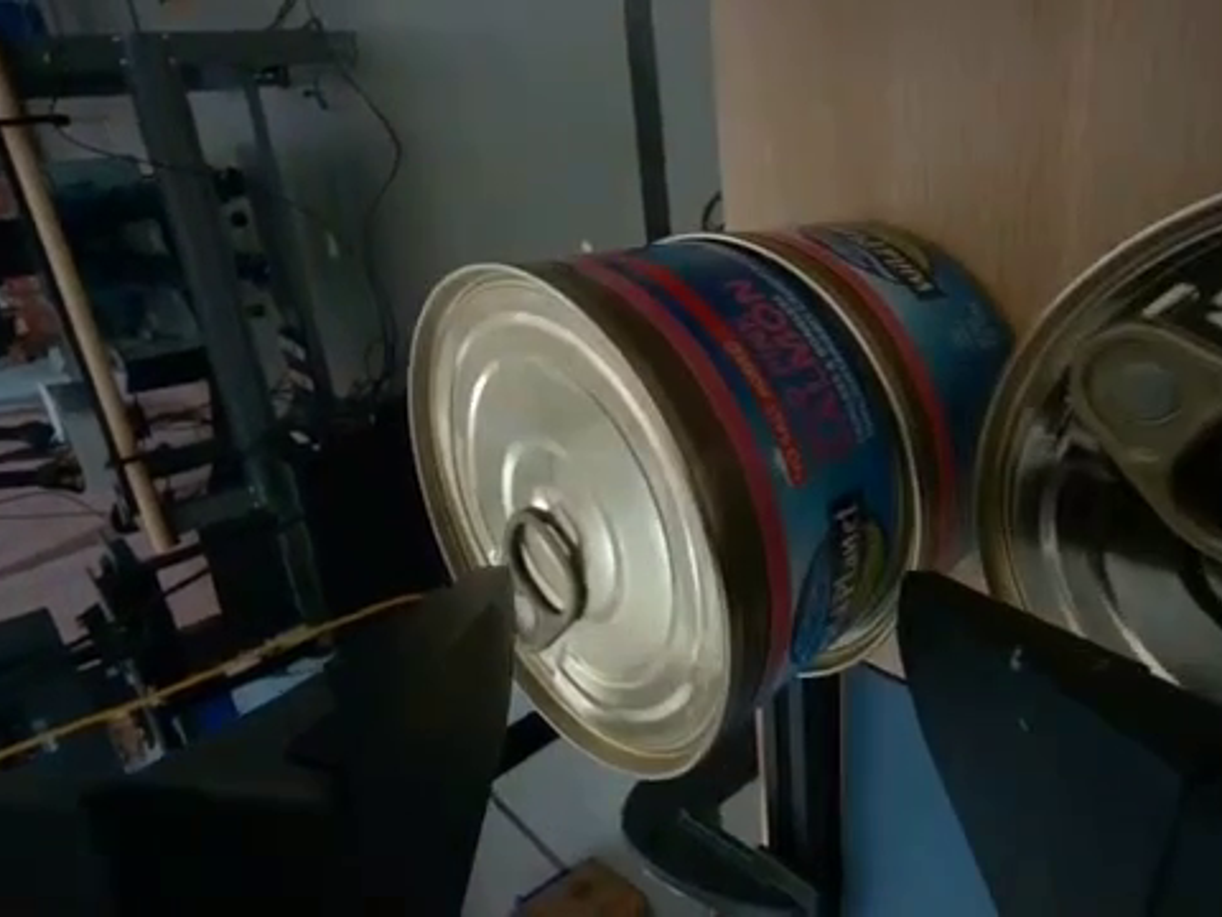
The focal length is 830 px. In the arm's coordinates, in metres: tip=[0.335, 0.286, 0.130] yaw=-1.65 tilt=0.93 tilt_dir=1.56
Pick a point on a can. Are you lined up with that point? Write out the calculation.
Can: pixel (658, 447)
Going straight down, the gripper lands at: (730, 610)
Error right in the image ≈ -0.004 m
Error up in the image ≈ 0.025 m
Image right, in the arm's axes = (cos(yaw), sin(yaw)) = (cos(-1.65), sin(-1.65)) = (-0.079, -0.997)
Image up, in the arm's axes = (-sin(yaw), cos(yaw)) = (0.997, -0.079)
Move = error right × image right + error up × image up = -0.004 × (-0.079, -0.997) + 0.025 × (0.997, -0.079) = (0.025, 0.002) m
Target = tip + move = (0.335, 0.286) + (0.025, 0.002) = (0.360, 0.288) m
Distance to move = √(0.025² + 0.002²) = 0.025 m
Lined up (within 0.02 m)? 0.025 ≥ 0.02, so no
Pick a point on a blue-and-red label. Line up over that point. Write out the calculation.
Blue-and-red label: pixel (815, 434)
Going straight down, the gripper lands at: (730, 610)
Error right in the image ≈ 0.000 m
Error up in the image ≈ 0.022 m
Image right, in the arm's axes = (cos(yaw), sin(yaw)) = (cos(-1.65), sin(-1.65)) = (-0.079, -0.997)
Image up, in the arm's axes = (-sin(yaw), cos(yaw)) = (0.997, -0.079)
Move = error right × image right + error up × image up = 0.000 × (-0.079, -0.997) + 0.022 × (0.997, -0.079) = (0.022, -0.002) m
Target = tip + move = (0.335, 0.286) + (0.022, -0.002) = (0.357, 0.284) m
Distance to move = √(0.022² + (-0.002)²) = 0.022 m
Already lined up (within 0.02 m)? 0.022 ≥ 0.02, so no
